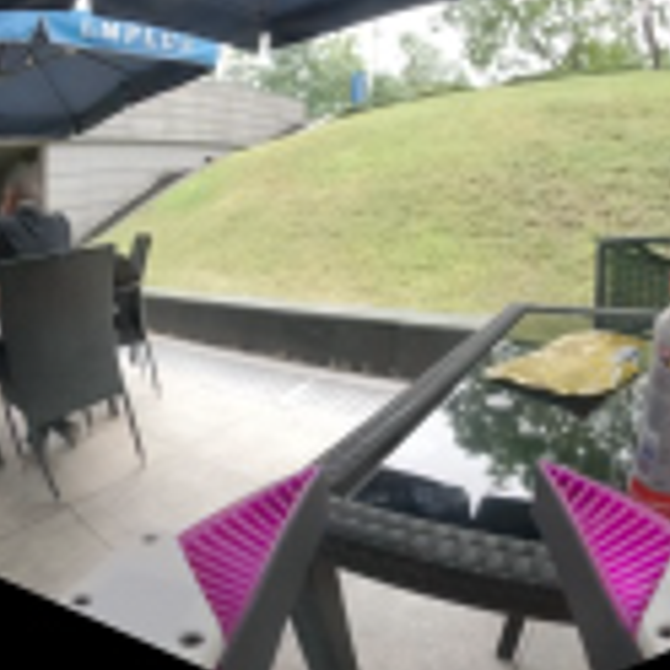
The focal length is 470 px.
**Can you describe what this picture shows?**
It shows an outdoor patio with dark chairs, umbrellas and a glass-topped table holding a yellowish packet and part of a bottle or can, with a person seated at the left, a grassy bank behind, and two pink-faced gripper fingers in the foreground.

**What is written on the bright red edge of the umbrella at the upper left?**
The edge of that umbrella is blue rather than red, and its pale lettering is too blurry to read with confidence.

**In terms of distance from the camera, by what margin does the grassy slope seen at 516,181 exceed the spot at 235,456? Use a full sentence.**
From the camera, the grassy slope seen at 516,181 is more distant than the spot at 235,456 by 1.95 m.

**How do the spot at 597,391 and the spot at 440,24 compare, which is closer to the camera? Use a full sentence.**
Between the spot at 597,391 and the spot at 440,24, the lens is nearest to the spot at 597,391.

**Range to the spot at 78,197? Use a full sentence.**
The spot at 78,197 appears at a camera distance of 6.01 m.

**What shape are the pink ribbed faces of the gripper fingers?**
They are roughly triangular, tapering to a point.

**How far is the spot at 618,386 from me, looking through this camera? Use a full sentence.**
The camera depth at the spot at 618,386 is 0.49 m.

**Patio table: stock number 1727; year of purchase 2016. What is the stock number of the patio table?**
The patio table's stock number is 1727.

